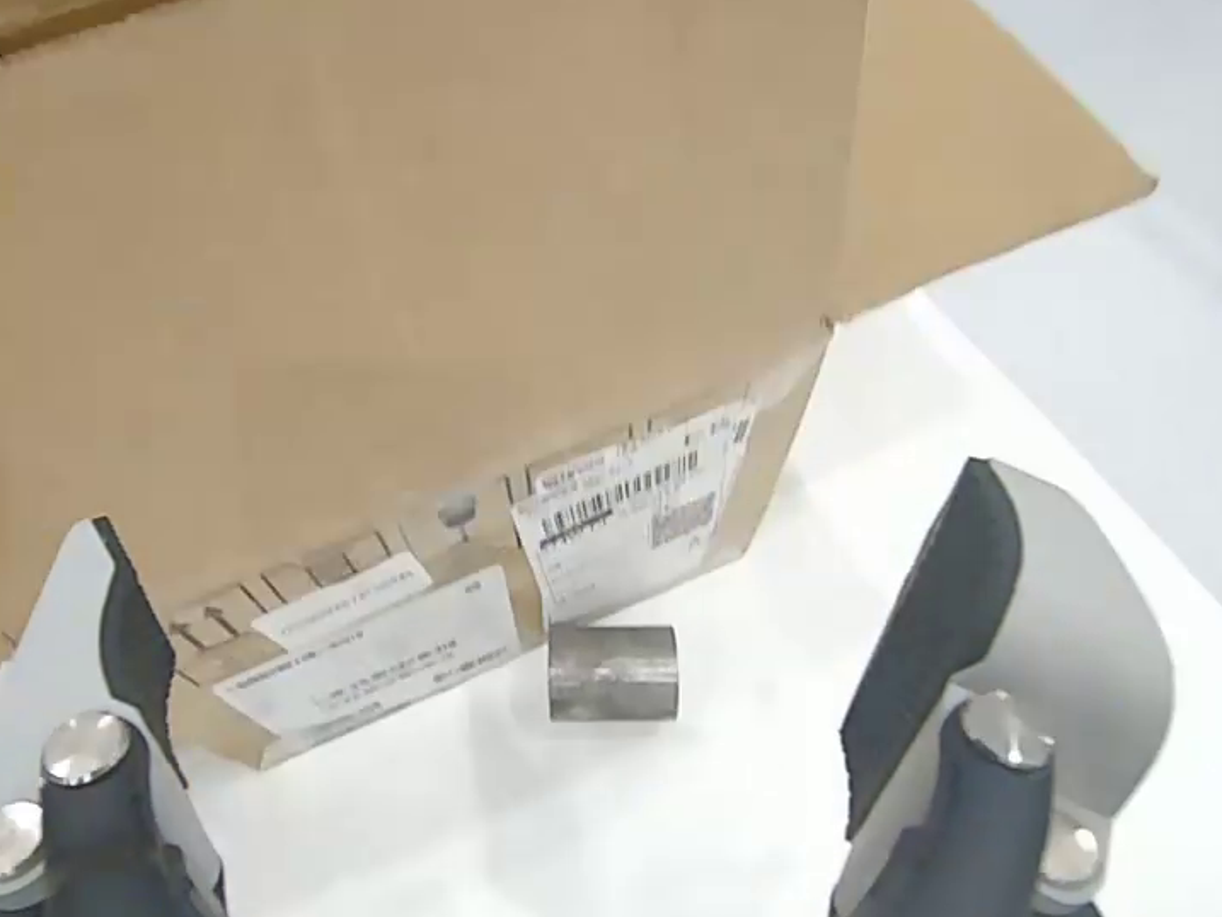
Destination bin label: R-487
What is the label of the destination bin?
R-487
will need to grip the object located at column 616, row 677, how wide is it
approx. 1.9 in
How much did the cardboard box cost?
Can't tell from the photo.
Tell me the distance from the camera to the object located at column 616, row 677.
approx. 12.2 in
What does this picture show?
A short grey metal cylinder lies on a white surface beside an open cardboard box with printed labels, with two gripper fingers in the foreground.
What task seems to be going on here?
The gripper seems to be about to pick up the metal cylinder, perhaps to put it in the box.
